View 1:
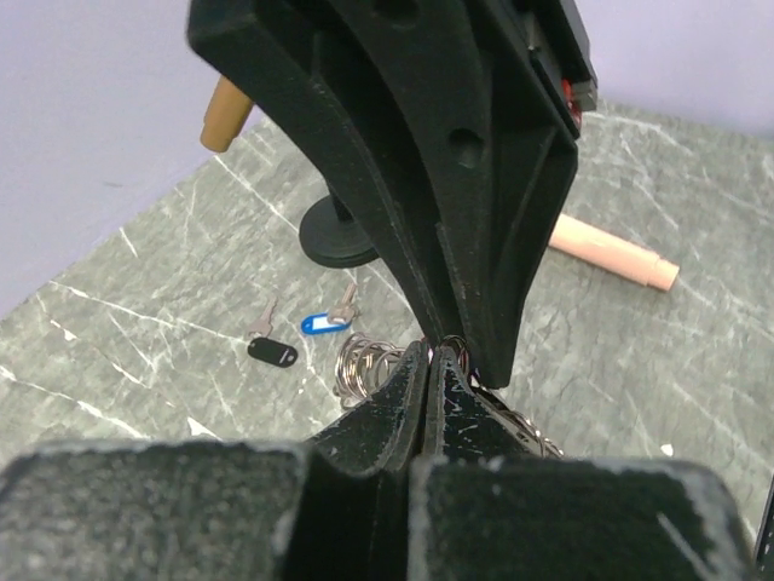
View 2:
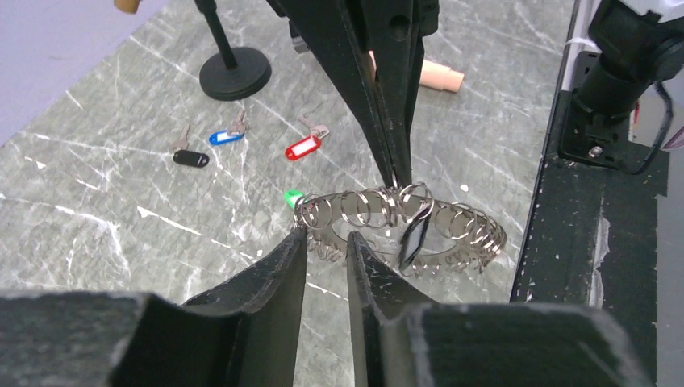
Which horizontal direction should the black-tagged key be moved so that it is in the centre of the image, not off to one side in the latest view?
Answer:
right
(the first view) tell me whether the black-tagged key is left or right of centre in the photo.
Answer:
left
